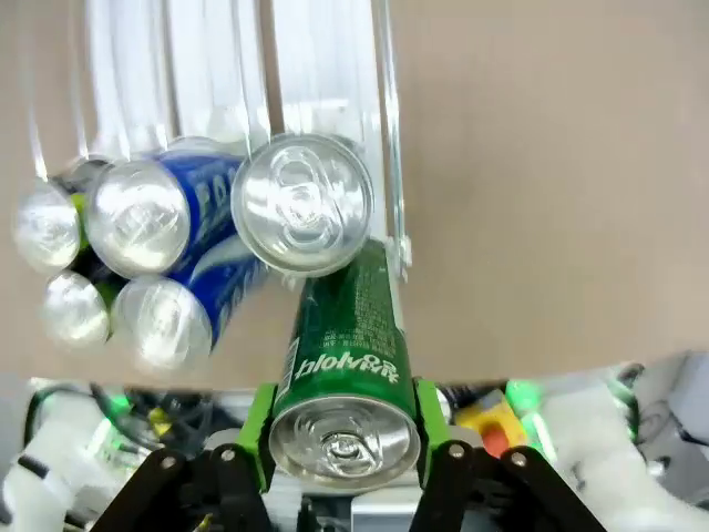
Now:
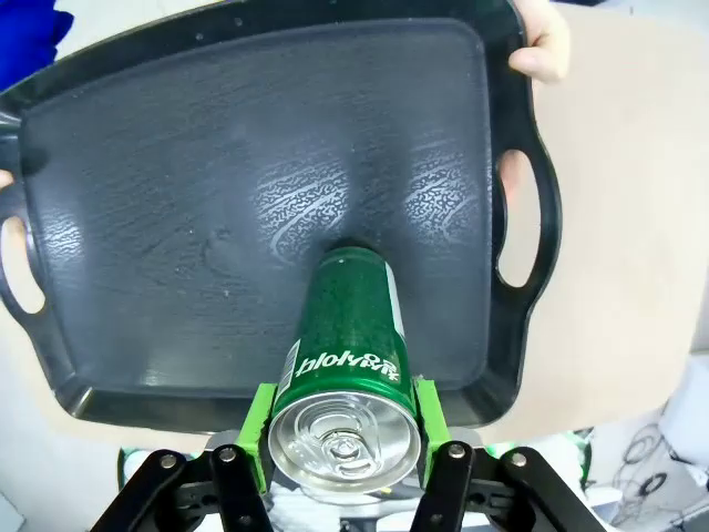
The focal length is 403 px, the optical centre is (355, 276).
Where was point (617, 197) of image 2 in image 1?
out of view
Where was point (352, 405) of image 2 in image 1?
moved
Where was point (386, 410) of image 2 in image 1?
moved
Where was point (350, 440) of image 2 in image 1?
moved
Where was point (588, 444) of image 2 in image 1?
[634, 399]
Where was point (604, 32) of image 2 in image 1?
out of view
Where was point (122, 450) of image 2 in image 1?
[35, 393]
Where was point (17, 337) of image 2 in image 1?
out of view
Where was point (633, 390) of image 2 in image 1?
out of view
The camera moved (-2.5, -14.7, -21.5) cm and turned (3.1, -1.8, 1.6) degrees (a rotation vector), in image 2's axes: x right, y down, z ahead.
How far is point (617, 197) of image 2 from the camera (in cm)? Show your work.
Match in image 1: out of view, so can't triangulate
Depth by eye ≈ 41.2 cm
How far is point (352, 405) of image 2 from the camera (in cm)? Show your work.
Match in image 1: it moved, so can't triangulate
Depth by eye ≈ 11.1 cm
